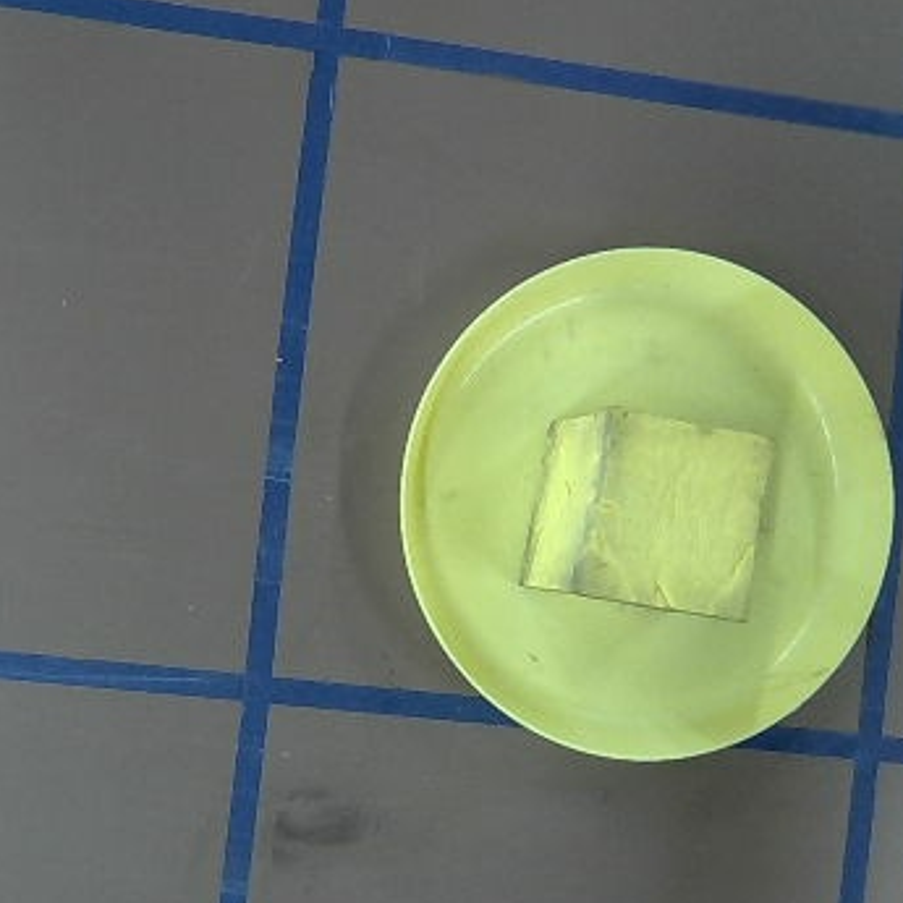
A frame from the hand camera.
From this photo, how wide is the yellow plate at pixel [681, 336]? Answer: around 7.2 inches
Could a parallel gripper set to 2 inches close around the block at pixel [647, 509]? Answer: no
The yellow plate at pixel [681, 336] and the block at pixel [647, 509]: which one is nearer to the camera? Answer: the block
